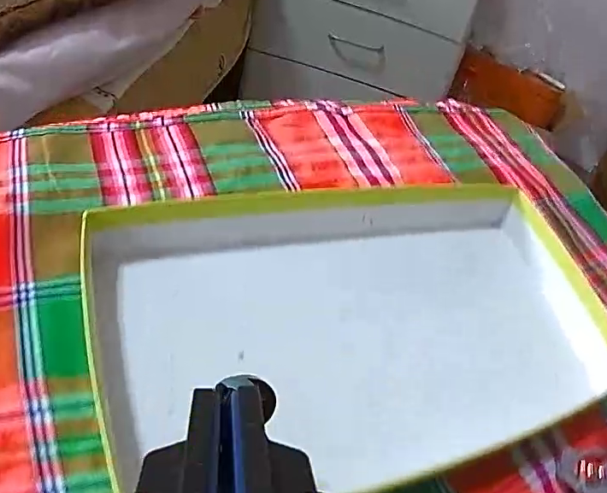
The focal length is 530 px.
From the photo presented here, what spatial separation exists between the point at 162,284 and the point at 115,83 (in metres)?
0.422

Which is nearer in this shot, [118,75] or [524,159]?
[524,159]

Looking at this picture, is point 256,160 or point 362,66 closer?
point 256,160

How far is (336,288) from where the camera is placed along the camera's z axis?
278 mm

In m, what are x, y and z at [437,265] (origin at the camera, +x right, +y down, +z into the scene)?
(0.081, 0.011, 0.312)

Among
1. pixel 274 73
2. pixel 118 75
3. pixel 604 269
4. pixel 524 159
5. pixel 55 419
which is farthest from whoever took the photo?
pixel 274 73

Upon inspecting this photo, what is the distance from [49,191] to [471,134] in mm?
342

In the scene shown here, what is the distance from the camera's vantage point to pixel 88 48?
1.592 feet

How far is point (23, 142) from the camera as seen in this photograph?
290 mm

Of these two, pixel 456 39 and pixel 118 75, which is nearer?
pixel 118 75

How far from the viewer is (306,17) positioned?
2.903ft

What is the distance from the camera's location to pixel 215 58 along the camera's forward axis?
0.852 meters

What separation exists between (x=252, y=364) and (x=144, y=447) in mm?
63

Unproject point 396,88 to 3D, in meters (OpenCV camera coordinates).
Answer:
(0.179, -0.294, 0.948)

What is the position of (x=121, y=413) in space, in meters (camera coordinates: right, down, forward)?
(-0.074, 0.069, 0.200)

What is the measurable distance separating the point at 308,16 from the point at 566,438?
2.711 feet

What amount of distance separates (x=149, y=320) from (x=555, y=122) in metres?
1.229

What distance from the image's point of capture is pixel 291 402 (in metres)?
0.225

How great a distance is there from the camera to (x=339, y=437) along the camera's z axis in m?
0.220

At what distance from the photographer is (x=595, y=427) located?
26.2 centimetres

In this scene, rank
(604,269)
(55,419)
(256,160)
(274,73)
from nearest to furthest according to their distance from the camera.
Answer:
(55,419) → (256,160) → (604,269) → (274,73)

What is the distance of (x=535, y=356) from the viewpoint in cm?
28.4

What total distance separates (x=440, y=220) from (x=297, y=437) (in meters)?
0.176
